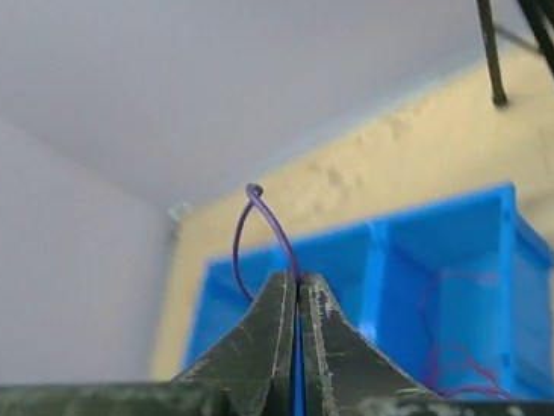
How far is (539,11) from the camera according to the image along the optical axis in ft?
1.569

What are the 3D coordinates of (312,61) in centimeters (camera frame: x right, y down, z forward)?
(5.3, -21.8, 88.5)

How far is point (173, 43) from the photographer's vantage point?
2.910ft

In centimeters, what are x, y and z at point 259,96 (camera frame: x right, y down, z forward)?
(-2.7, -17.8, 95.3)

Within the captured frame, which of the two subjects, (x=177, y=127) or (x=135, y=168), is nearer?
(x=177, y=127)

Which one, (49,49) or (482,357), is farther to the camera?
(49,49)

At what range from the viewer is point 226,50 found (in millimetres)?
888

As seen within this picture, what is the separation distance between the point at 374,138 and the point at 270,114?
7.40 inches

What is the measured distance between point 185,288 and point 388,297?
0.549 meters

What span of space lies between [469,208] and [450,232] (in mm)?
50

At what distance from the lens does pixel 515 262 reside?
1.708ft

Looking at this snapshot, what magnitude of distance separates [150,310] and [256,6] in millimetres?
617

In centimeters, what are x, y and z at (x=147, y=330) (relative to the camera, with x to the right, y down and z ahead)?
(-24.3, 23.1, 113.2)

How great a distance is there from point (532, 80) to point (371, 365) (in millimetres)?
735

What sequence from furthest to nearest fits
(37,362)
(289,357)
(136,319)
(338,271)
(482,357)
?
(136,319), (37,362), (338,271), (482,357), (289,357)

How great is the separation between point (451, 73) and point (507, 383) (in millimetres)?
504

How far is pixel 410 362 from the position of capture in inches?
23.99

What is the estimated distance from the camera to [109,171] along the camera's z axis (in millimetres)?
1156

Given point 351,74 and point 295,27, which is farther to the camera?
point 351,74

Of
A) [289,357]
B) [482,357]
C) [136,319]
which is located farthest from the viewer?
[136,319]

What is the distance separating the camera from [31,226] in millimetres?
1034

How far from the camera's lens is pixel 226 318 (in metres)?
0.840

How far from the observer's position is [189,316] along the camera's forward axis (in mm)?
1023
